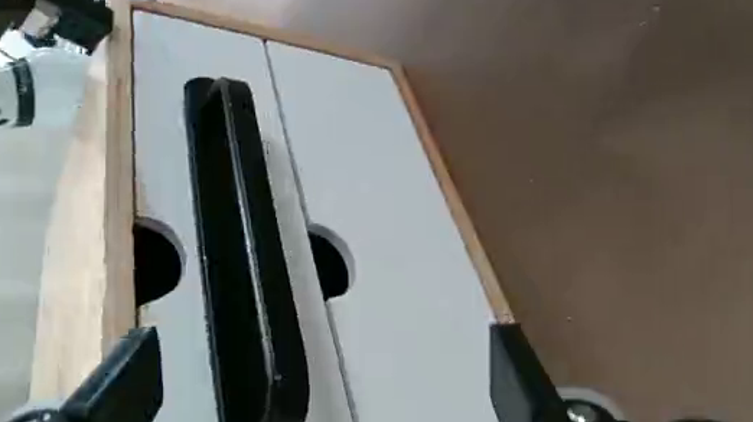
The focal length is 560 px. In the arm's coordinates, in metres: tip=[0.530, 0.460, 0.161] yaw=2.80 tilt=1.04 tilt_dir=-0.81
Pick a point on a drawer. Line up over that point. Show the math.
Drawer: pixel (178, 51)
Going straight down, the gripper lands at: (653, 314)
Gap right in the image ≈ -0.153 m
Gap up in the image ≈ 0.140 m
Image right, in the arm's axes = (cos(yaw), sin(yaw)) = (cos(2.80), sin(2.80)) = (-0.942, 0.335)
Image up, in the arm's axes = (-sin(yaw), cos(yaw)) = (-0.335, -0.942)
Move = gap right * image right + gap up * image up = -0.153 * (-0.942, 0.335) + 0.140 * (-0.335, -0.942) = (0.097, -0.183) m
Target = tip + move = (0.530, 0.460) + (0.097, -0.183) = (0.627, 0.277) m
Distance to move = sqrt(0.097^2 + (-0.183)^2) = 0.207 m
Lined up to begin with (within 0.02 m)? 0.207 >= 0.02, so no
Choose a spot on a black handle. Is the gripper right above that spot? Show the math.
Black handle: pixel (254, 333)
Going straight down, the gripper lands at: (653, 314)
Gap right in the image ≈ -0.058 m
Gap up in the image ≈ -0.005 m
Image right, in the arm's axes = (cos(yaw), sin(yaw)) = (cos(2.80), sin(2.80)) = (-0.942, 0.335)
Image up, in the arm's axes = (-sin(yaw), cos(yaw)) = (-0.335, -0.942)
Move = gap right * image right + gap up * image up = -0.058 * (-0.942, 0.335) + (-0.005) * (-0.335, -0.942) = (0.056, -0.015) m
Target = tip + move = (0.530, 0.460) + (0.056, -0.015) = (0.586, 0.445) m
Distance to move = sqrt(0.056^2 + (-0.015)^2) = 0.058 m
Lined up (within 0.02 m)? 0.058 >= 0.02, so no
